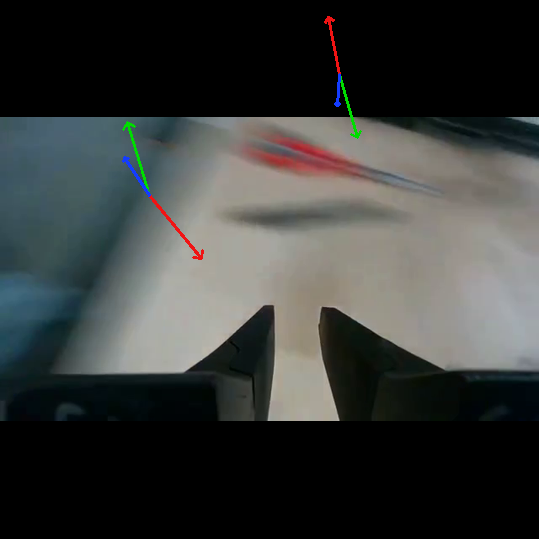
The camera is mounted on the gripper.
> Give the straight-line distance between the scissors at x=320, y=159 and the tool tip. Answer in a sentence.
It measures 23.3cm.
